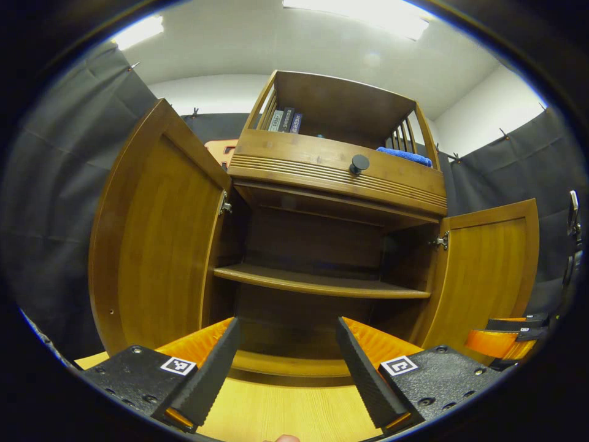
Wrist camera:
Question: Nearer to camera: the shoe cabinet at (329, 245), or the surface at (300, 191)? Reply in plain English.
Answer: The surface at (300, 191).

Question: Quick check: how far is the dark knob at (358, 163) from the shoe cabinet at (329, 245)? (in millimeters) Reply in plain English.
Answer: Roughly 452 millimetres.

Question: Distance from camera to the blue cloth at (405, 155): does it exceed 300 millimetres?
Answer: yep

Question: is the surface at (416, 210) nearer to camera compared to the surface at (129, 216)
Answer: nope

